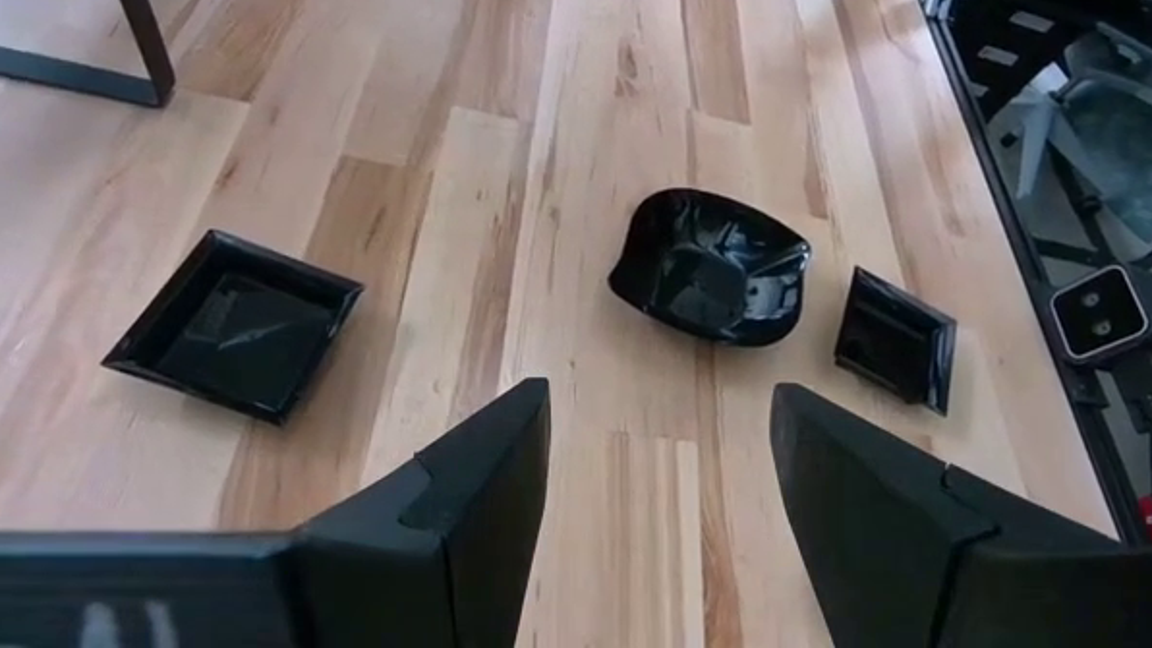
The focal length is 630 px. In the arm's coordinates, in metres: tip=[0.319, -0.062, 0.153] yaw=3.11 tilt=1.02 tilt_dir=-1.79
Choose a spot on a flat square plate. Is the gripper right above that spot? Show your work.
Flat square plate: at (236, 320)
Going straight down, the gripper lands at: (528, 595)
Offset right in the image ≈ -0.122 m
Offset up in the image ≈ 0.086 m
Image right, in the arm's axes = (cos(yaw), sin(yaw)) = (cos(3.11), sin(3.11)) = (-1.000, 0.032)
Image up, in the arm's axes = (-sin(yaw), cos(yaw)) = (-0.032, -1.000)
Move = offset right × image right + offset up × image up = -0.122 × (-1.000, 0.032) + 0.086 × (-0.032, -1.000) = (0.119, -0.090) m
Target = tip + move = (0.319, -0.062) + (0.119, -0.090) = (0.438, -0.152) m
Length of the move = √(0.119² + (-0.090)²) = 0.149 m
Lined up (within 0.02 m)? 0.149 ≥ 0.02, so no
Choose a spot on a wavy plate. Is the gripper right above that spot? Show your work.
Wavy plate: at (710, 265)
Going straight down, the gripper lands at: (528, 595)
Offset right in the image ≈ 0.065 m
Offset up in the image ≈ 0.137 m
Image right, in the arm's axes = (cos(yaw), sin(yaw)) = (cos(3.11), sin(3.11)) = (-1.000, 0.032)
Image up, in the arm's axes = (-sin(yaw), cos(yaw)) = (-0.032, -1.000)
Move = offset right × image right + offset up × image up = 0.065 × (-1.000, 0.032) + 0.137 × (-0.032, -1.000) = (-0.069, -0.135) m
Target = tip + move = (0.319, -0.062) + (-0.069, -0.135) = (0.250, -0.197) m
Length of the move = √((-0.069)² + (-0.135)²) = 0.152 m
Lined up (within 0.02 m)? 0.152 ≥ 0.02, so no
